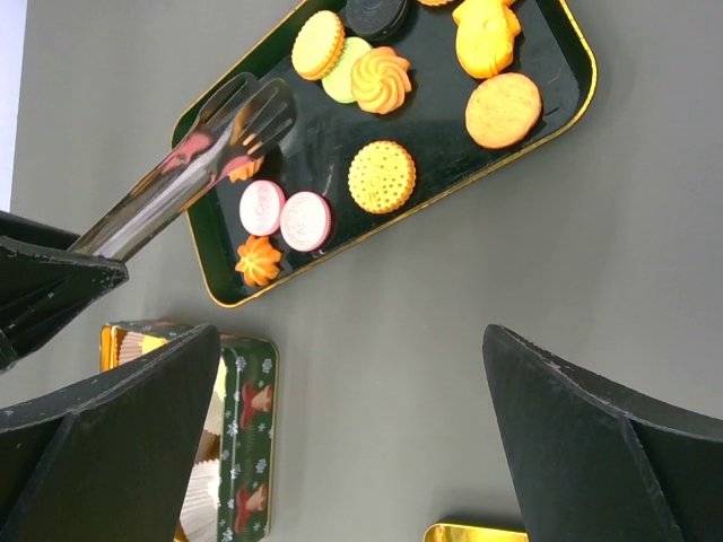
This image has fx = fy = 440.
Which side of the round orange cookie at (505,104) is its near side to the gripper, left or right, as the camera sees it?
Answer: left
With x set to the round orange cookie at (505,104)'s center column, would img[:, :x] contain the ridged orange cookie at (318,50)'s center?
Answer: yes
